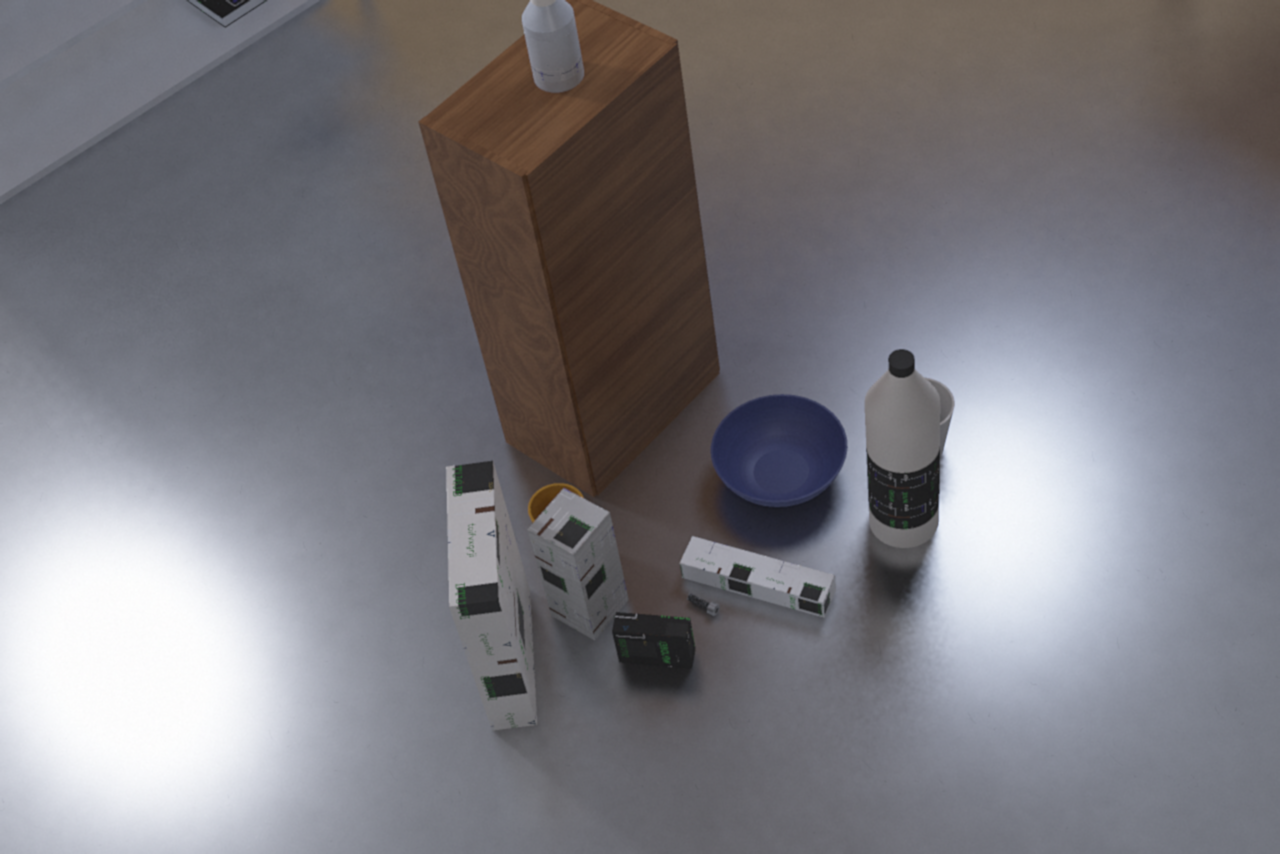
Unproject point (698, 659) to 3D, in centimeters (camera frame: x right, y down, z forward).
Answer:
(7.1, 28.2, 235.4)

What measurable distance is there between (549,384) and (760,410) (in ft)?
1.01

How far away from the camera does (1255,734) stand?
2206mm

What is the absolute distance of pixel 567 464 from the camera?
2512 millimetres

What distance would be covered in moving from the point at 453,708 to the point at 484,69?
76.2 cm

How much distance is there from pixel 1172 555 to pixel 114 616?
133.2cm

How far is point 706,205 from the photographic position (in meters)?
2.84

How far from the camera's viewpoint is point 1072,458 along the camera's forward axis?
247.7cm

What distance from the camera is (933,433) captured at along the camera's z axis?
89.27 inches

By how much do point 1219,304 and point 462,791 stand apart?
3.922ft

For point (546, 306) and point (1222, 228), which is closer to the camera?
point (546, 306)

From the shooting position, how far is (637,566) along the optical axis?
2.45m

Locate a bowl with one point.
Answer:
[779, 449]

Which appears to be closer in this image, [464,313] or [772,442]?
[772,442]

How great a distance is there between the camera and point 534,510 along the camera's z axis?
2412 mm

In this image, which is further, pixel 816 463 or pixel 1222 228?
pixel 1222 228

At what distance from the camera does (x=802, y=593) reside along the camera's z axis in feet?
7.73

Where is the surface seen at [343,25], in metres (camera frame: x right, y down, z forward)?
(-0.487, -0.660, 3.193)

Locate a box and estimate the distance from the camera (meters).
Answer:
[758,576], 2.379 meters
